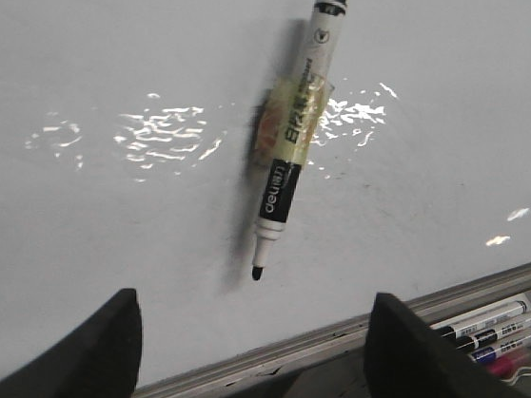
Input: Measure the sideways offset of the marker at 311,66 from the jaws. [m] Answer in JSON. Count right as positive.
Output: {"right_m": 0.025}
Input: The marker at 311,66: still ahead of the fingertips after they advance 0.062 m in the direction they face? Answer in JSON.
Output: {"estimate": true}
Input: Gripper vs the marker at 311,66 in the camera picture: move up or move down to point straight at it? Answer in JSON.
Output: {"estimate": "up"}
